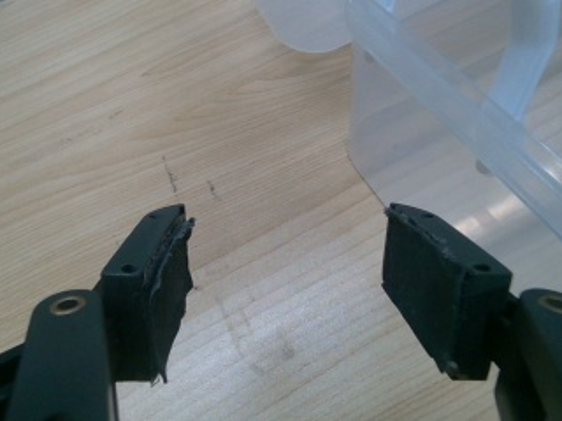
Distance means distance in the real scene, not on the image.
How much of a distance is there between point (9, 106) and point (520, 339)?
34.3 cm

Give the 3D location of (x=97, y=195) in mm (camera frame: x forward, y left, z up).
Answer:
(233, 117, 10)

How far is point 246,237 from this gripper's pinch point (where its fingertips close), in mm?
99

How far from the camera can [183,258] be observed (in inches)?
3.81

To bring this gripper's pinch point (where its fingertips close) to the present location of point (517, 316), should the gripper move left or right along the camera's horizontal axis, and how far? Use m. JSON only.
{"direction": "right", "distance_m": 0.042}

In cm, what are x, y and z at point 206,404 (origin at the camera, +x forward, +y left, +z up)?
(17.4, 3.5, -9.0)

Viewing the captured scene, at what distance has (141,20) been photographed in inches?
12.06

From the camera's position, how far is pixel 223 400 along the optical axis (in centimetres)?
17.5

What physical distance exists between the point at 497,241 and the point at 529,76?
11.2 centimetres

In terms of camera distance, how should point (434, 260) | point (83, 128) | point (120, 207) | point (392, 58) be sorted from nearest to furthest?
1. point (434, 260)
2. point (392, 58)
3. point (120, 207)
4. point (83, 128)

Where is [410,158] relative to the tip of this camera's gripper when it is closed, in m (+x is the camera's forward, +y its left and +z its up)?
(0.058, -0.056, 0.030)

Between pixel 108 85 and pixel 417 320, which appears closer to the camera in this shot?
pixel 417 320

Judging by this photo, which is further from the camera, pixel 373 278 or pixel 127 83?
pixel 127 83

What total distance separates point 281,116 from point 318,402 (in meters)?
0.17

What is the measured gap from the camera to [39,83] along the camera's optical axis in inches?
11.23

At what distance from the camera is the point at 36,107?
273mm

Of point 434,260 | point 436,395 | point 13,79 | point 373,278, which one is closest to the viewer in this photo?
point 434,260

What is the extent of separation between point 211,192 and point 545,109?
0.647ft

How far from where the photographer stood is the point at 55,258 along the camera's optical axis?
216 millimetres

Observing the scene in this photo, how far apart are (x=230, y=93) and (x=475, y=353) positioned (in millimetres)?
223

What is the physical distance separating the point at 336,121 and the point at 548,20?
146 millimetres

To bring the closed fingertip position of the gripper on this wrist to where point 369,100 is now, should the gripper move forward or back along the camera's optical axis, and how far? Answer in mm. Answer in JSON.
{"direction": "forward", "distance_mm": 61}

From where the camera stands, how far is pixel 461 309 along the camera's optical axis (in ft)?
0.25

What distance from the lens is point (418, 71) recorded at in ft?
0.41

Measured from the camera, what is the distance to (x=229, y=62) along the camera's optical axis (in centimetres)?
27.3

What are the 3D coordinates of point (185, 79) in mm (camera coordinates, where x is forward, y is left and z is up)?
(270, 70, 95)

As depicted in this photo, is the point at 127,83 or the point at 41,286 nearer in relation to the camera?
the point at 41,286
